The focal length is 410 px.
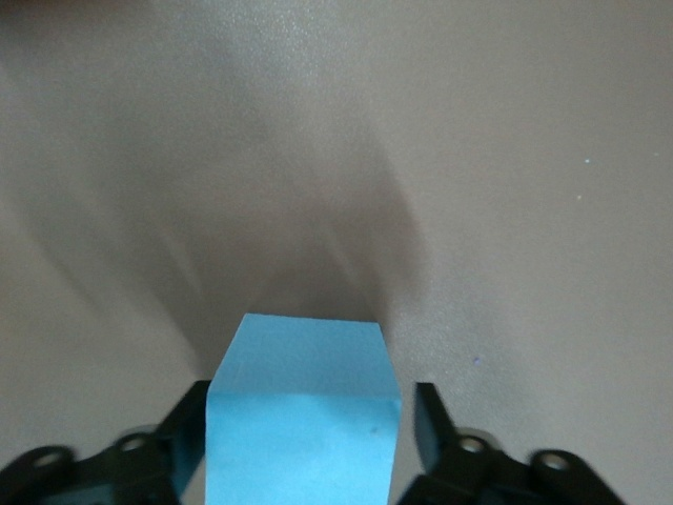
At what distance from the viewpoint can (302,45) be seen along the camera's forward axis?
152 millimetres

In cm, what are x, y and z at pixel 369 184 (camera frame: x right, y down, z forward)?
(1.2, -2.9, 16.5)

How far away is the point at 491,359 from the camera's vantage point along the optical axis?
18.6 centimetres

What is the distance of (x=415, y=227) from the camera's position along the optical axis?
17.0cm

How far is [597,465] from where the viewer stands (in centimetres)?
20.2

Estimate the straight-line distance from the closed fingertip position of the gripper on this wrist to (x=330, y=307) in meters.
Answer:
0.043

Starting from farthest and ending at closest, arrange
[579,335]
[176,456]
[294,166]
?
[579,335] > [294,166] > [176,456]

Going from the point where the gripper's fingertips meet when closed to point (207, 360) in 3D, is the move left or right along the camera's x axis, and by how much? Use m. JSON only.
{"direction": "left", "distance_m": 0.049}

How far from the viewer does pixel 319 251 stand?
171mm

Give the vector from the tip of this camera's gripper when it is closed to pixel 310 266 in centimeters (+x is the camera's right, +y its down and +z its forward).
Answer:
(-0.2, -5.8, 0.9)

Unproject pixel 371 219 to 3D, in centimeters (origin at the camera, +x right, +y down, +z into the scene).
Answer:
(1.3, -1.6, 16.9)

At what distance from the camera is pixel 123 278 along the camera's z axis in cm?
17.2

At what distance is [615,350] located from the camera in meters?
0.187

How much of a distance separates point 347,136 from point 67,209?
0.117m

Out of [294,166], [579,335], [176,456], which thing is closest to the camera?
[176,456]

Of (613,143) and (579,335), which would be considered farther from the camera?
(579,335)

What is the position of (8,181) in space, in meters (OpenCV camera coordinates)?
(-0.132, -0.030, 0.161)

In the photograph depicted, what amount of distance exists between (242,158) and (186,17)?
54mm

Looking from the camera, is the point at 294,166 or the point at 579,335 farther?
the point at 579,335

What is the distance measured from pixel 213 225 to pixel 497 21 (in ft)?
0.443

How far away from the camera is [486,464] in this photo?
0.102 m

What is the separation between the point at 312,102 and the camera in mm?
157

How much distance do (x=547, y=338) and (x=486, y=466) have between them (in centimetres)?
10.2

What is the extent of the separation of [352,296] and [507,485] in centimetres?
9.3

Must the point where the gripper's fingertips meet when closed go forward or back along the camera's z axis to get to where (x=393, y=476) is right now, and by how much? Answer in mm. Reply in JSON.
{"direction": "forward", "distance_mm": 36}

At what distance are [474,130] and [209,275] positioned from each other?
4.86 inches
